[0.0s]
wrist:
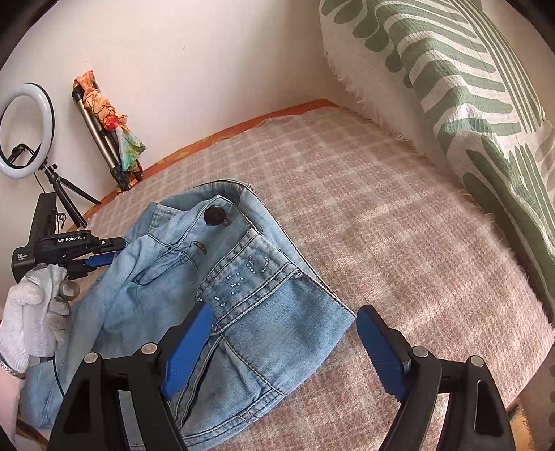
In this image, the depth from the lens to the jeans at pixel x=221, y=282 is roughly 169 mm.
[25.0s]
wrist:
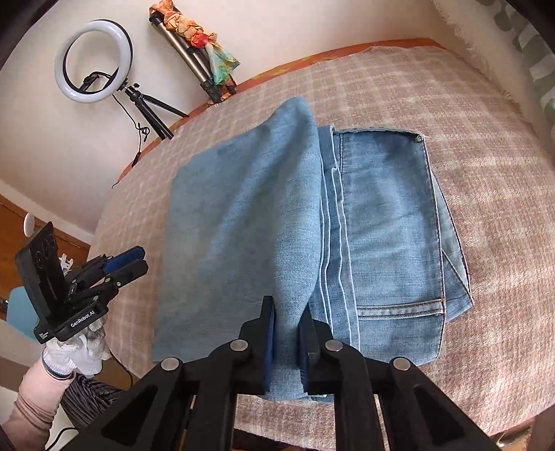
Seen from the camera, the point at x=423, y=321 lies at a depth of 112 mm.
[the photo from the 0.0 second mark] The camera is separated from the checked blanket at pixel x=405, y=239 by 191 mm.
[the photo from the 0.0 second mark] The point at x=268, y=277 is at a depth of 161 mm.
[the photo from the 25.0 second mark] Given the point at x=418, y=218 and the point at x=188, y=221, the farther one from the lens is the point at x=188, y=221.
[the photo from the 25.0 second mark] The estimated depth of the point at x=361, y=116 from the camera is 237 mm.
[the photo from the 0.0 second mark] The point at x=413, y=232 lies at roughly 193 mm from the camera.
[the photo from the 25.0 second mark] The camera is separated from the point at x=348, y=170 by 176 mm.
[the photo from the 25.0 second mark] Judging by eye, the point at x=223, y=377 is 56 mm from the camera.
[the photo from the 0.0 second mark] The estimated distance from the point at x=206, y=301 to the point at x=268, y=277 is 55 mm.
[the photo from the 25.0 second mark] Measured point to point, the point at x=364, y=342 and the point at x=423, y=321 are 42 mm apart.
